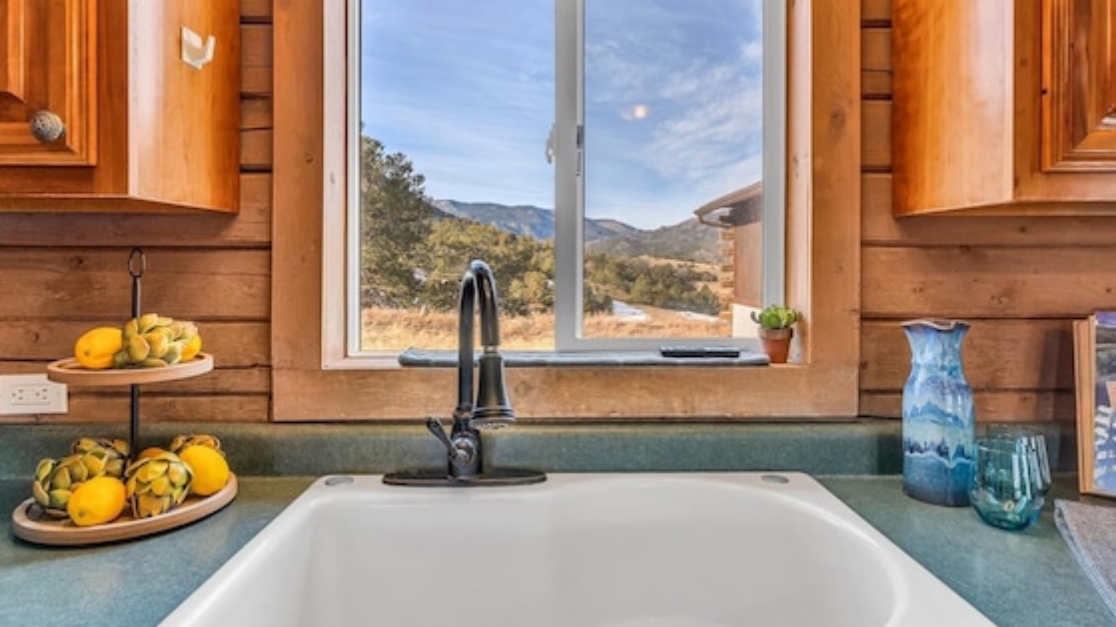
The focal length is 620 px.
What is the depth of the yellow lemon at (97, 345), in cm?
93.3
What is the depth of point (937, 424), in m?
1.01
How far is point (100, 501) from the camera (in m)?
0.87
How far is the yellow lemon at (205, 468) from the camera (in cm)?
97.5
